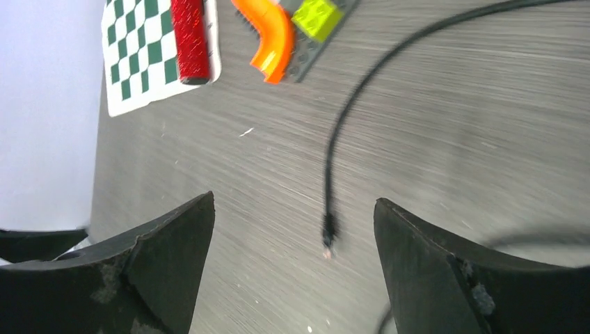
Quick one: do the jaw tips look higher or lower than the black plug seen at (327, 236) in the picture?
higher

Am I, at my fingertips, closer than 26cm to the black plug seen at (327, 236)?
yes

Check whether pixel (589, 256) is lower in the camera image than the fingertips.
yes

